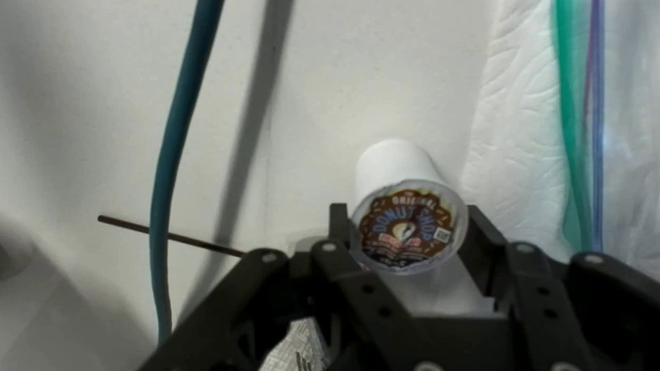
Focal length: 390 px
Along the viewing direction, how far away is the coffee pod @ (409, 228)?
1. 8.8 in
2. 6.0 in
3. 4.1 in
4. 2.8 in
2.
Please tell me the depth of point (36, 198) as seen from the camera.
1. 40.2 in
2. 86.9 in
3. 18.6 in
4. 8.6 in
4.
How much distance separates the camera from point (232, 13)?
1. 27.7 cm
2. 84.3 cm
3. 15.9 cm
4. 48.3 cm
3.
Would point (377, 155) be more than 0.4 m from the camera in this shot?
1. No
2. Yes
1.
